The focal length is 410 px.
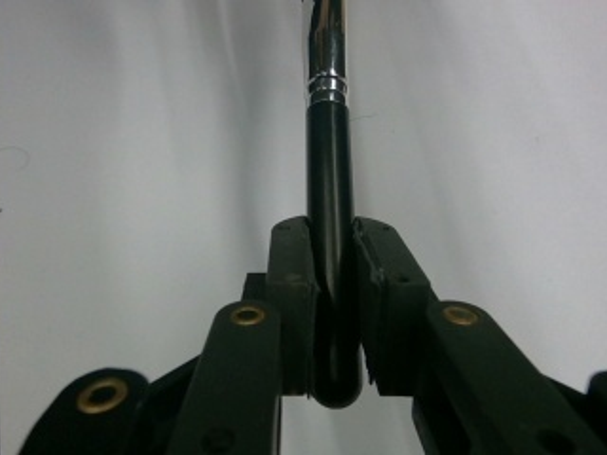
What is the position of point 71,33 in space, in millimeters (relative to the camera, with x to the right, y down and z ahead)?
(-99, -83, 172)

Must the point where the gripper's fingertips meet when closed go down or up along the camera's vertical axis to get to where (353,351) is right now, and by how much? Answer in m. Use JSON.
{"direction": "down", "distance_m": 0.021}

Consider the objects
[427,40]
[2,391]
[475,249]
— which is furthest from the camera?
[427,40]

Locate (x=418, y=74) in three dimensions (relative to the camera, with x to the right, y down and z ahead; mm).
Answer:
(50, -66, 179)

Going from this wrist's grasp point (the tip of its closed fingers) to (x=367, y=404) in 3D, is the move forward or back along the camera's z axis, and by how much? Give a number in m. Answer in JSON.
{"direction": "forward", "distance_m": 0.025}

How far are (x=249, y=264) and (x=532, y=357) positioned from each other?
10.6 centimetres

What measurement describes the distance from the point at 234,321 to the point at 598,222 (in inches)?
6.38

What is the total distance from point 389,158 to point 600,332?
0.329 ft

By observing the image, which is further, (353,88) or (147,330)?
(353,88)

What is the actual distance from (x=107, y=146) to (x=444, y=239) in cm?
13.4

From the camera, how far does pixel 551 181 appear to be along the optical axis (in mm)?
169

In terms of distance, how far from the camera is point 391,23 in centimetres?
18.7

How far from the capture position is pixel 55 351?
134mm

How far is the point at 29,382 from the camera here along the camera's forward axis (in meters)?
0.131

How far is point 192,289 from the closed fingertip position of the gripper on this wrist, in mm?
57

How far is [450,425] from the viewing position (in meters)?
0.067

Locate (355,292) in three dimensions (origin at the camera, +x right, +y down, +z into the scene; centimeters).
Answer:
(1.2, 1.5, 9.5)

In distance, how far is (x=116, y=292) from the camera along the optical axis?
141 mm

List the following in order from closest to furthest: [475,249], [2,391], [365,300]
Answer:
[365,300] < [2,391] < [475,249]

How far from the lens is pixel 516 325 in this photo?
150mm

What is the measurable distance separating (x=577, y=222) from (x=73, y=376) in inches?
7.61

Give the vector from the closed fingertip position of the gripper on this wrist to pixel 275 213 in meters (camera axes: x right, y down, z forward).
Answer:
(-0.017, -0.012, 0.043)

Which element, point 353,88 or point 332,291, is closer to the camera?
point 332,291

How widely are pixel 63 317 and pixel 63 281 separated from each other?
0.041 ft

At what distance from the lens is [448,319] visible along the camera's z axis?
7.0 centimetres

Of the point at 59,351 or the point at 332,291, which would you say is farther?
the point at 59,351

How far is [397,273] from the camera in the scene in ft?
0.255
